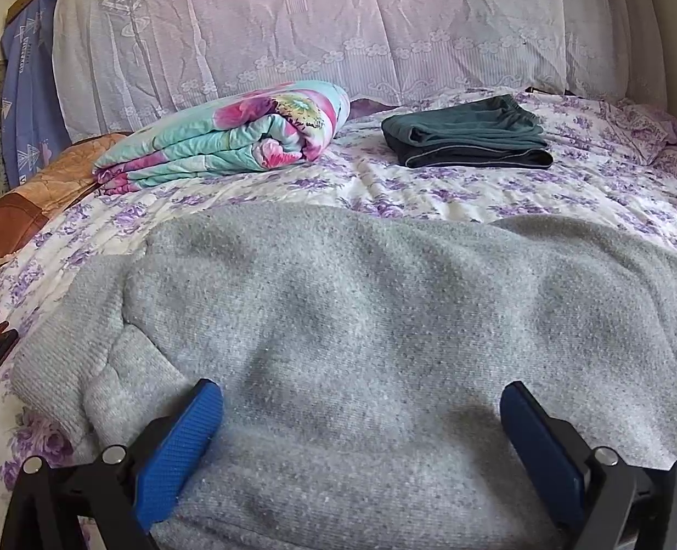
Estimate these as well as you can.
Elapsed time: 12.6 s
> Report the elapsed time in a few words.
12.6 seconds
> Out of the point at 619,202 and the point at 224,543, which one is the farther away? Reply in plain English.
The point at 619,202, it's more distant.
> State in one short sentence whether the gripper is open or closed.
The gripper is open.
> What depth would a depth sensor at the camera report for the bed @ 419,196? Reply in plain English.
Roughly 34.8 centimeters.
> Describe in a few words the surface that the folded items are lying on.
A bed with a purple floral cover
> Tell me the distance from the viewpoint to the point at 203,327. Reply in plain English.
Estimated at 10.9 centimeters.
> Depth check: which is nearer the camera, the point at 494,207 or the point at 207,97? Reply in plain English.
Closer: the point at 494,207
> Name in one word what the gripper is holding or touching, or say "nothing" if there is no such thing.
Fabric
